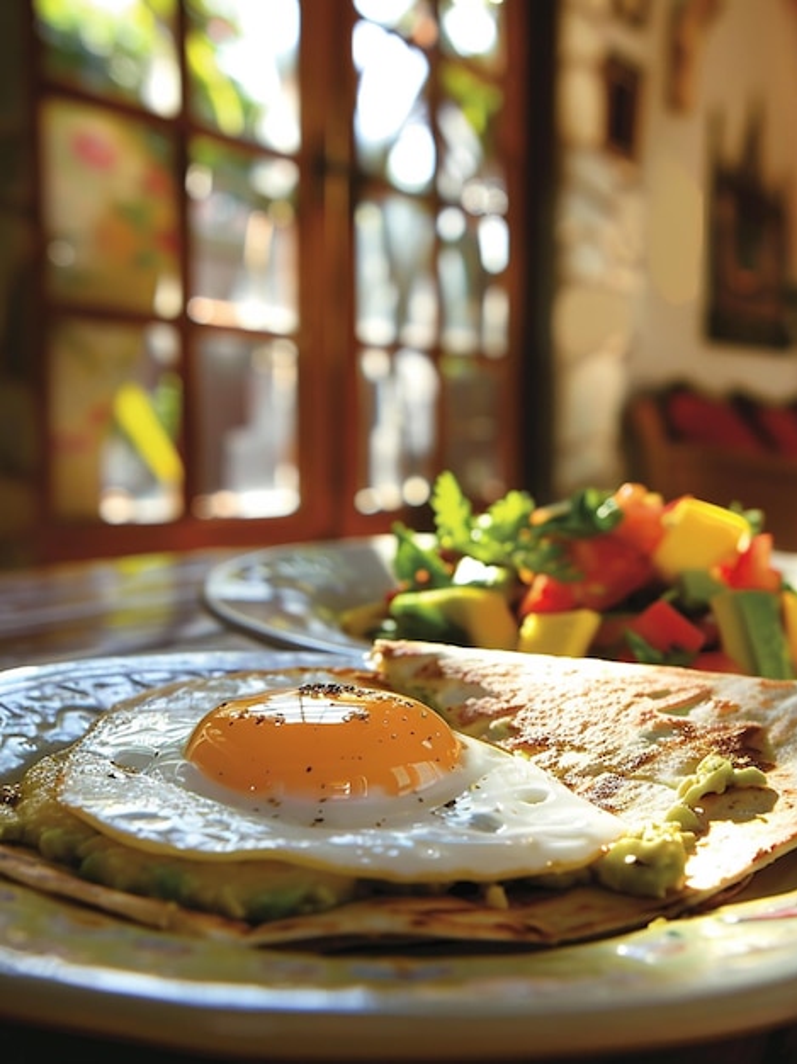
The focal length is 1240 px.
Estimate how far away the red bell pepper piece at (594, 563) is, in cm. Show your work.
Endpoints: (522, 600), (655, 573)
True span ≈ 4.5 cm
Span in the image = sqrt((655 - 522)^2 + (600 - 573)^2) = 136 px
Distance from the camera = focal length * true span / span in the image = 1240 * 4.5 / 136 = 41.0 cm
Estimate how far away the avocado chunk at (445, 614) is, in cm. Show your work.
Endpoints: (388, 608), (517, 624)
True span ≈ 4.1 cm
Span in the image = sqrt((517 - 388)^2 + (624 - 608)^2) = 130 px
Distance from the camera = focal length * true span / span in the image = 1240 * 4.1 / 130 = 39.1 cm
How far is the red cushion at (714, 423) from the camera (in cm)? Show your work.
Endpoints: (668, 424), (757, 438)
True span ≈ 11.4 cm
Span in the image = sqrt((757 - 668)^2 + (438 - 424)^2) = 90 px
Distance from the camera = focal length * true span / span in the image = 1240 * 11.4 / 90 = 157.1 cm
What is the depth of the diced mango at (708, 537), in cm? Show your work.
Endpoints: (662, 537), (751, 537)
True span ≈ 3.0 cm
Span in the image = 751 - 662 = 89 px
Distance from the camera = focal length * true span / span in the image = 1240 * 3.0 / 89 = 41.8 cm
